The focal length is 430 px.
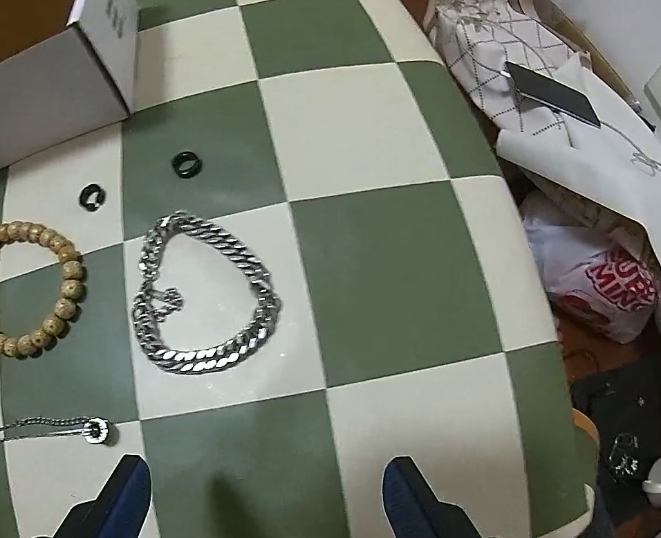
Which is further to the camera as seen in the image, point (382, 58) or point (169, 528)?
point (382, 58)

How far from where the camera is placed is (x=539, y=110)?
51.7 centimetres

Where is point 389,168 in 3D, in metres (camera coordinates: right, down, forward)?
(0.027, -0.045, 0.188)

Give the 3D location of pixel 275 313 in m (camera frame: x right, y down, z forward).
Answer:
(-0.021, 0.017, 0.162)

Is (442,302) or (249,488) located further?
(442,302)

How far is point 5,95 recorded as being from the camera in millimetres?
147

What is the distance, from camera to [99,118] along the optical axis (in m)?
0.189

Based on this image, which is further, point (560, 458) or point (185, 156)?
point (185, 156)

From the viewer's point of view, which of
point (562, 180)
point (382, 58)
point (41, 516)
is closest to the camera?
point (41, 516)

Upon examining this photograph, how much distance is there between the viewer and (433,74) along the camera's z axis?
0.695 feet

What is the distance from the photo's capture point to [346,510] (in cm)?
13.8

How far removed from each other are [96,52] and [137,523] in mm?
185

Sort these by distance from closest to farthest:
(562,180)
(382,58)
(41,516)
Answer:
1. (41,516)
2. (382,58)
3. (562,180)

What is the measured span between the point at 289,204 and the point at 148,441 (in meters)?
0.112

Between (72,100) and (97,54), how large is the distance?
31 millimetres

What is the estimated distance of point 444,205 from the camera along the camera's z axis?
18.2 centimetres

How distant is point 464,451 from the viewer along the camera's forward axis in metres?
0.147

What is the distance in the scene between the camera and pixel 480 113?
0.592 metres

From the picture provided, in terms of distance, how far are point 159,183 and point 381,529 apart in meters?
0.174

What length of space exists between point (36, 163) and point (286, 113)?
5.40 inches

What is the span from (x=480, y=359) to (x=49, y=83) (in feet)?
0.737

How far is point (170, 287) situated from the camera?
6.49 inches

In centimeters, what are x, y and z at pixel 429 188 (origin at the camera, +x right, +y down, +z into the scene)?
(4.4, -3.6, 18.5)
